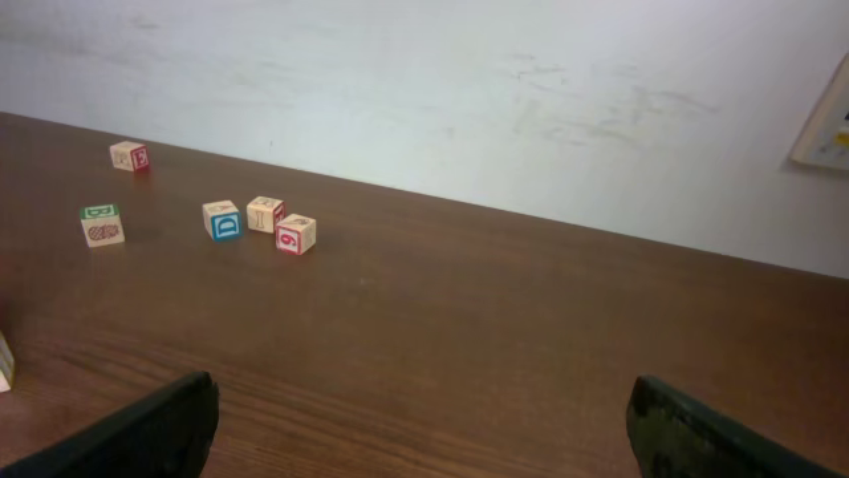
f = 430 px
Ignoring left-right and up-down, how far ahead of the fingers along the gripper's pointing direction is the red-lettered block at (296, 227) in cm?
33.8

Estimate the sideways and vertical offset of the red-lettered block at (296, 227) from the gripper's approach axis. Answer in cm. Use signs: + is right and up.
(-13.1, -10.5)

